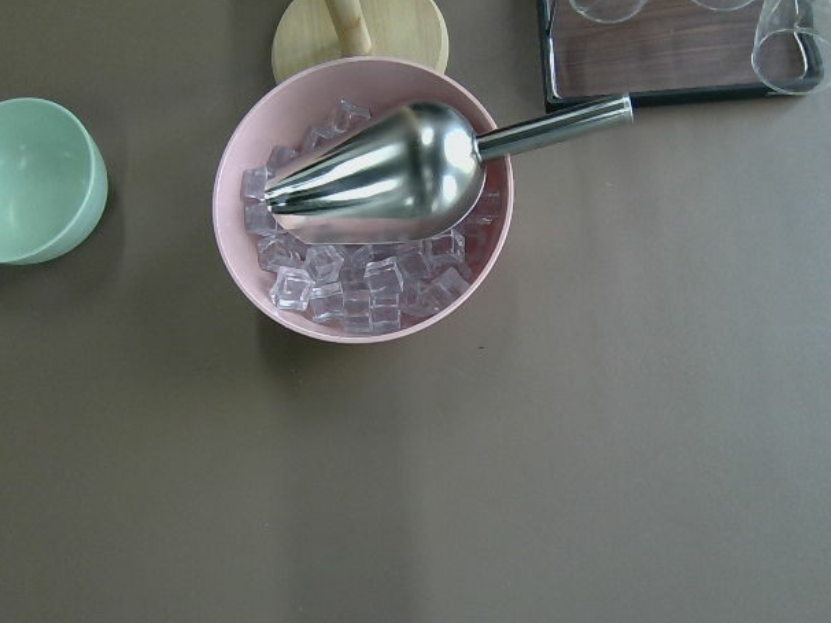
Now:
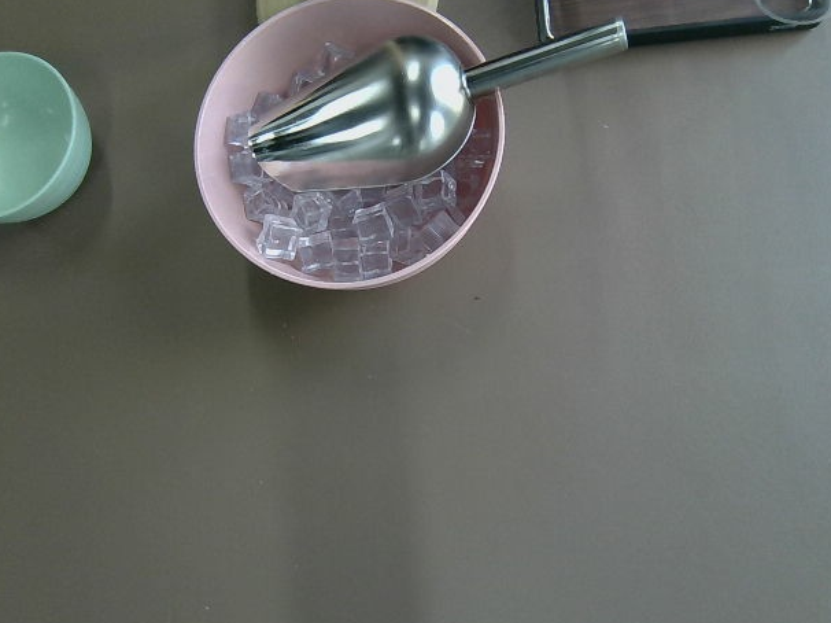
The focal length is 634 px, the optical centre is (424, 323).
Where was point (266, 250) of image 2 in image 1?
[280, 301]
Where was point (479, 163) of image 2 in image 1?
[487, 221]
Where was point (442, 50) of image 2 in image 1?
[454, 116]
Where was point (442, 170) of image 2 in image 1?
[452, 229]
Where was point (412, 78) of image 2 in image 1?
[425, 143]
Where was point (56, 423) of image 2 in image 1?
[64, 463]
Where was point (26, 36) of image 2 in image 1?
[45, 80]
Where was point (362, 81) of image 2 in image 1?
[377, 143]
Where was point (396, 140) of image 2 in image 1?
[409, 200]
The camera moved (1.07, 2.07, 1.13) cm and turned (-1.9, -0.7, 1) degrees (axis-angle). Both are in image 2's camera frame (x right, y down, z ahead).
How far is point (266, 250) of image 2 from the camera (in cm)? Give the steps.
Match in image 1: (280, 301)
Lens distortion: small
Without the rotation = (280, 301) rotated by (1.9, 0.7, -1) degrees = (287, 282)
Parallax in y = 282 - 250 = 32 px
Pixels from centre = 282 - 323 = -41 px
Depth = (focal length · move down - pixels from centre · move ahead) / parallax = (634 · 2.07 - (-41) · 1.13) / 32 = (1312.38 - (-46.33)) / 32 = 1358.71 / 32 = 42.5 cm
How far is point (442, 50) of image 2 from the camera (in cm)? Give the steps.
Match in image 1: (454, 116)
Lens distortion: small
Without the rotation = (454, 116) rotated by (1.9, 0.7, -1) degrees = (458, 92)
Parallax in y = 92 - 50 = 42 px
Pixels from centre = 92 - 323 = -231 px
Depth = (focal length · move down - pixels from centre · move ahead) / parallax = (634 · 2.07 - (-231) · 1.13) / 42 = (1312.38 - (-261.03)) / 42 = 1573.41 / 42 = 37.5 cm
